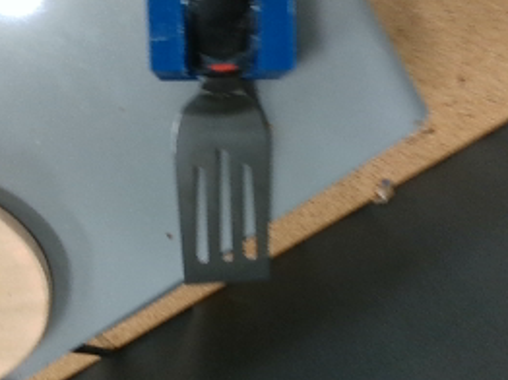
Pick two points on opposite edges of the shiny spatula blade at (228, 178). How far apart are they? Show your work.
Physical span ≈ 4.1 cm
Edge pixels: (176, 181), (267, 177)
Apparent span = sqrt((267 - 176)^2 + (181 - 177)^2) = 91 px
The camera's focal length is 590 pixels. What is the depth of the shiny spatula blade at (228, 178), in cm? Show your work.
Depth = focal length * physical span / apparent span = 590 * 4.1 / 91 = 26.6 cm
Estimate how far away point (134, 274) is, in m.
0.283
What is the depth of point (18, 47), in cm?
24.1
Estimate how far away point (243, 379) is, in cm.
44.3
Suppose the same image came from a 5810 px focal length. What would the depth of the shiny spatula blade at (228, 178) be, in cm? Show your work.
Depth = focal length * physical span / apparent span = 5810 * 4.1 / 91 = 261.8 cm
